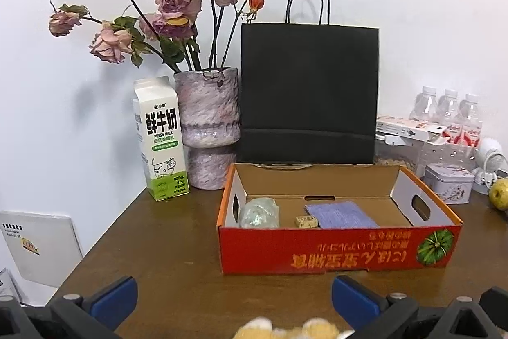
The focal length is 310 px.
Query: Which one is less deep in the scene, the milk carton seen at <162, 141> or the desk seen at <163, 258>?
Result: desk
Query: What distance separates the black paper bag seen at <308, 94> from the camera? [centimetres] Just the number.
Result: 51.7
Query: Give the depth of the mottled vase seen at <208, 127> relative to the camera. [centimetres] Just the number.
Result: 55.7
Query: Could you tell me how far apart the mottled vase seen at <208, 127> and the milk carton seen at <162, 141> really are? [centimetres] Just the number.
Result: 9.0
